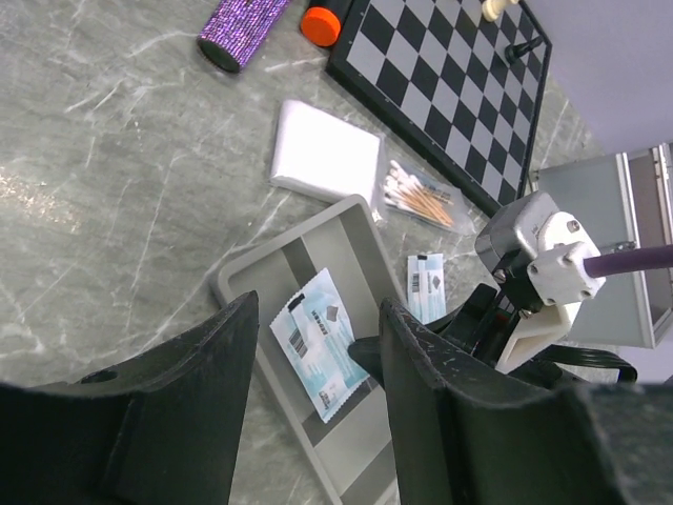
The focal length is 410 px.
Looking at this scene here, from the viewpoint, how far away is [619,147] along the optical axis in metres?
0.74

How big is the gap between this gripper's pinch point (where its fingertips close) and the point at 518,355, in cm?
10.9

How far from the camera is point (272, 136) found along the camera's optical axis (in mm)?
330

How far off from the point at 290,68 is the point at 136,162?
0.507 ft

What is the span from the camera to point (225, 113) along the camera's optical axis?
1.004ft

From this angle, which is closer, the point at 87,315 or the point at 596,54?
the point at 87,315

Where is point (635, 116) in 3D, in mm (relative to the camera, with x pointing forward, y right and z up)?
(671, 496, 229)

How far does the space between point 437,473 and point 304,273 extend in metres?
0.26

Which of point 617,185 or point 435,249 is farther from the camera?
point 617,185

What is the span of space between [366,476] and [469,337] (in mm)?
231

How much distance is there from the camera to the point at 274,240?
0.944 feet

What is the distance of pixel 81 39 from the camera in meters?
0.25

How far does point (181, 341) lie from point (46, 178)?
0.658 feet

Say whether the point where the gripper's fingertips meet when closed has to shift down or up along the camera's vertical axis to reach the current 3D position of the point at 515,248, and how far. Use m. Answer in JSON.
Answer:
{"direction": "up", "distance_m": 0.020}

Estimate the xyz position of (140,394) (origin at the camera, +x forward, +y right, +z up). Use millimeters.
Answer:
(63, -30, -21)

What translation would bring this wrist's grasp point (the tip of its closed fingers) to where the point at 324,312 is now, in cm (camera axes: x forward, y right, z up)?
(13.7, -0.2, -2.2)

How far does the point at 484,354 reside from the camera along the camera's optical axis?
20.5cm

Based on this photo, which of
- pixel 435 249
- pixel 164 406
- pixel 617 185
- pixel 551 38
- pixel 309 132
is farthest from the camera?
pixel 551 38

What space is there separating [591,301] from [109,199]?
57.9cm

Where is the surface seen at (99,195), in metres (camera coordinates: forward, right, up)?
(0.252, -0.146, 0.037)

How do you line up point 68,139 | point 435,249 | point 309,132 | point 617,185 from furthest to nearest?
point 617,185, point 435,249, point 309,132, point 68,139

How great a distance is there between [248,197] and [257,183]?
0.044 ft

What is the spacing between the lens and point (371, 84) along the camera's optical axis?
1.223ft

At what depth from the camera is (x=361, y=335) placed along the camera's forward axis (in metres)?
0.37

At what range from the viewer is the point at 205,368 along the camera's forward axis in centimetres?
9.0

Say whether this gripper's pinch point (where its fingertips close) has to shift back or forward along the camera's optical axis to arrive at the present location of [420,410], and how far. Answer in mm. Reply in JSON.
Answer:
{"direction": "back", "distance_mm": 69}
